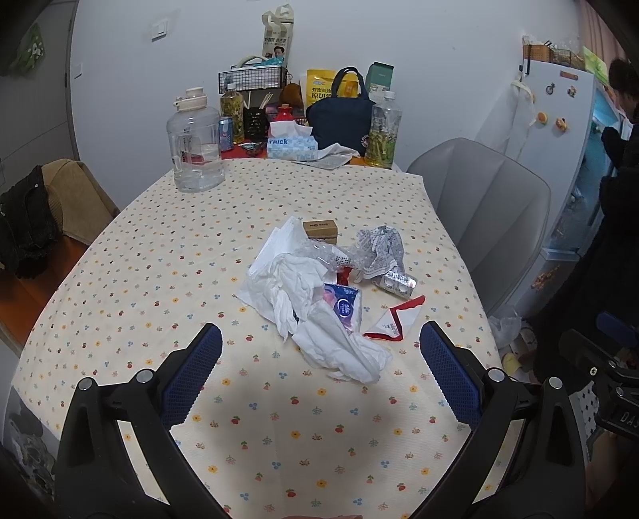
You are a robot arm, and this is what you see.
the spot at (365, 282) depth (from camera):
310 mm
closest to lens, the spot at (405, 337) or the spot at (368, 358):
The spot at (368, 358)
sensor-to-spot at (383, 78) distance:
762 mm
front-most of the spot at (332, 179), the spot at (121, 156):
The spot at (332, 179)
